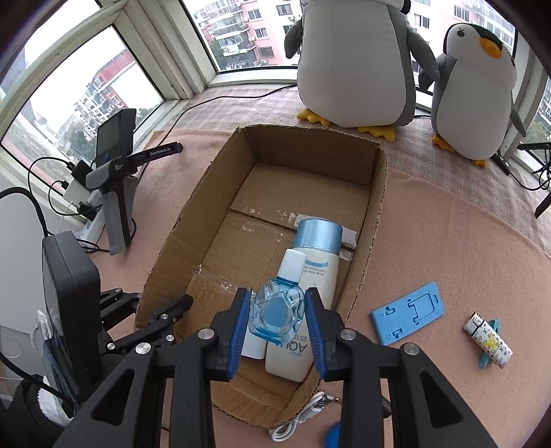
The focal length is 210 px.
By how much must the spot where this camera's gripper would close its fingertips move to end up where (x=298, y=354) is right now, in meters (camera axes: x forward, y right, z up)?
(0.025, 0.016, -0.057)

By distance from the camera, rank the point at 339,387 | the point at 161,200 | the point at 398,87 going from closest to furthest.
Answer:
the point at 339,387
the point at 398,87
the point at 161,200

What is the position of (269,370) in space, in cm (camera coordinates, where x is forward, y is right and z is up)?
(16.1, -0.6, -11.4)

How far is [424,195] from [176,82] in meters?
0.585

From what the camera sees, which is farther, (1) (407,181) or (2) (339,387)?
(1) (407,181)

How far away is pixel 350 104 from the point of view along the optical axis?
0.754ft

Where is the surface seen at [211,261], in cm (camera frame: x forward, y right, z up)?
(23.8, -7.5, -2.5)

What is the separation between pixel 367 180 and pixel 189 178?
0.848ft

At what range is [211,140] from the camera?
0.330 m

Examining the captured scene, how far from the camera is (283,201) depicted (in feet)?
0.794

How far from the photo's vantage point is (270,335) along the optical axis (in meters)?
0.113

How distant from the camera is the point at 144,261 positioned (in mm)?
271

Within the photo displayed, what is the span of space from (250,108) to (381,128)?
24.3cm

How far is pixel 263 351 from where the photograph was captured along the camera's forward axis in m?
0.166

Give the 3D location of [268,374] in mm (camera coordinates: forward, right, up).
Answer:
(176, -8, -129)

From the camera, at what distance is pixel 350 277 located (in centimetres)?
17.4

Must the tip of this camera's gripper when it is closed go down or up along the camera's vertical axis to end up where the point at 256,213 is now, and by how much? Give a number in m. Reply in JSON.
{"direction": "up", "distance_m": 0.066}

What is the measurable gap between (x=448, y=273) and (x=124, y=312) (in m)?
0.340

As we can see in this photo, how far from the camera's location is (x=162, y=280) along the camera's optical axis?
194mm

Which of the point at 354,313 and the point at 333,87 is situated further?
the point at 333,87

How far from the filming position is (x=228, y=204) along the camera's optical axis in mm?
256

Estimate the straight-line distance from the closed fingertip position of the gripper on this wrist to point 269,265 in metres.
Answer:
0.091

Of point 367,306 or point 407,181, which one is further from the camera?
point 407,181

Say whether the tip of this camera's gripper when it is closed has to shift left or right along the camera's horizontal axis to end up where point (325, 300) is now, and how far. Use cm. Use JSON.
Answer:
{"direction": "right", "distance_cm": 3.8}

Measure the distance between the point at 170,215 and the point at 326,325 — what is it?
0.279 meters

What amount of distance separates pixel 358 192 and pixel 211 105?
1.276 feet

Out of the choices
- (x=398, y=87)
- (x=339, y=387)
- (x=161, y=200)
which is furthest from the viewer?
(x=161, y=200)
